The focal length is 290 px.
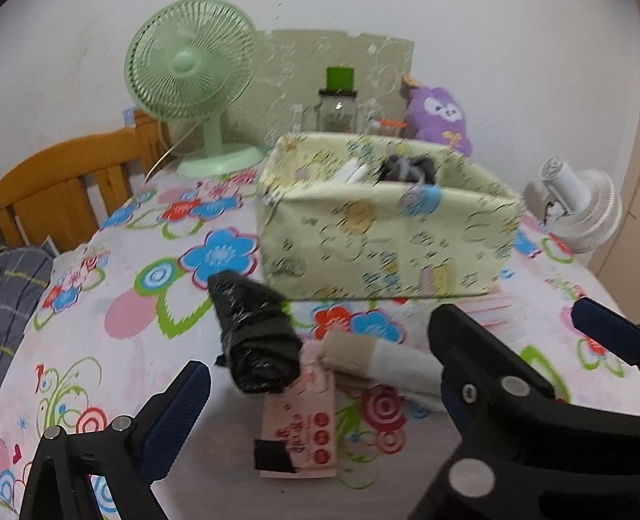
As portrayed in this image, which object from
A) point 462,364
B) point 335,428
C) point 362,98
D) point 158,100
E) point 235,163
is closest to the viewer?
point 462,364

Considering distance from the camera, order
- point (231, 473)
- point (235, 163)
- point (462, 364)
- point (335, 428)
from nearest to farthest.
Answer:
point (462, 364), point (231, 473), point (335, 428), point (235, 163)

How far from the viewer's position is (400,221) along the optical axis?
7.01 inches

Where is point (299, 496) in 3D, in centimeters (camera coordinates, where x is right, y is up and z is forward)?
(-1.1, -11.9, 10.8)

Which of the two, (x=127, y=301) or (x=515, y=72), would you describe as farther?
(x=515, y=72)

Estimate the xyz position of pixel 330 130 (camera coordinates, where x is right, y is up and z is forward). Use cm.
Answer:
(1.8, 23.6, 48.2)

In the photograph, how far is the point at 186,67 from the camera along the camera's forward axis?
1.010 feet

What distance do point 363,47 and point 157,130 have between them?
0.482 m

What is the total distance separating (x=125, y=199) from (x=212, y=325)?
2.047 feet

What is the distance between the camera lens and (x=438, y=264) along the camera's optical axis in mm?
201

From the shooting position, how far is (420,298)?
0.225 m

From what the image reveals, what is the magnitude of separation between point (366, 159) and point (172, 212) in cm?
26.3

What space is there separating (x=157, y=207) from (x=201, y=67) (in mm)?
219

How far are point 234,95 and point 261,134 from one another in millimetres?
219

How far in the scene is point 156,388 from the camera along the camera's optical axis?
0.153m

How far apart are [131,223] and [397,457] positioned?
404 mm

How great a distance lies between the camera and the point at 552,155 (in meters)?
0.644

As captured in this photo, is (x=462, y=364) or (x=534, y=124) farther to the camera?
(x=534, y=124)

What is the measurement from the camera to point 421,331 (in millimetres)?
199

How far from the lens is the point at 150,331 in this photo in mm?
191

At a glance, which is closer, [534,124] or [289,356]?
[289,356]

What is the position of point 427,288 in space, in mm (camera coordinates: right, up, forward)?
(85, -22, 215)

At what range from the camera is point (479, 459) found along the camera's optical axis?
0.036 meters
